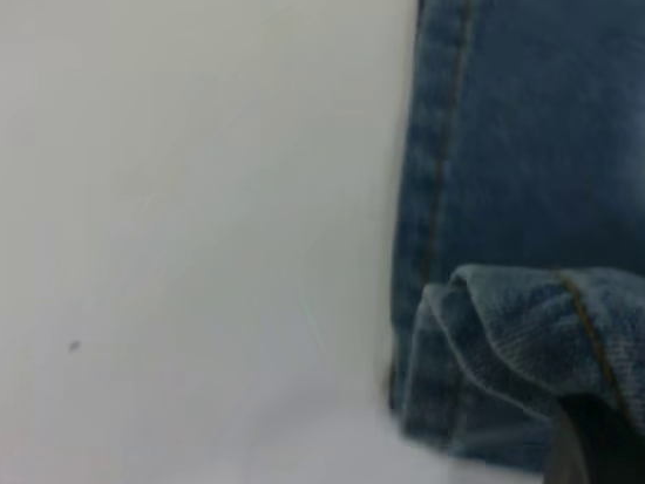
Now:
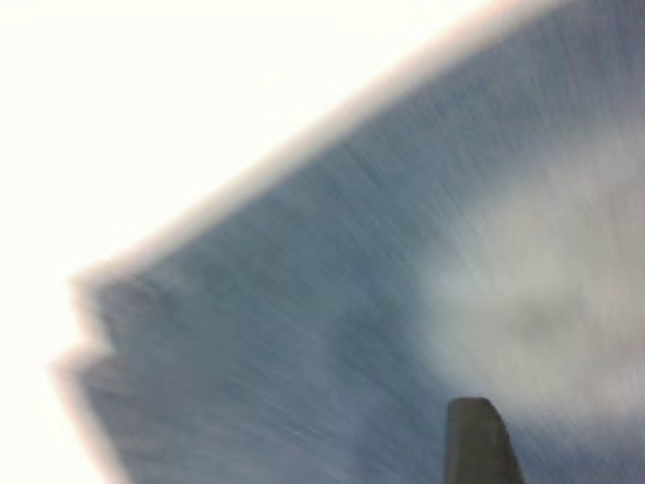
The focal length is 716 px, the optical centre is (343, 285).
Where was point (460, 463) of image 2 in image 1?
on the gripper
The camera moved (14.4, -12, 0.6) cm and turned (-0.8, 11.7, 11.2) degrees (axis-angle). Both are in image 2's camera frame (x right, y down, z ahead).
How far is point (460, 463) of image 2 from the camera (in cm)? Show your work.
Match in image 1: it moves with the camera, so can't triangulate
Depth ≈ 10.2 cm
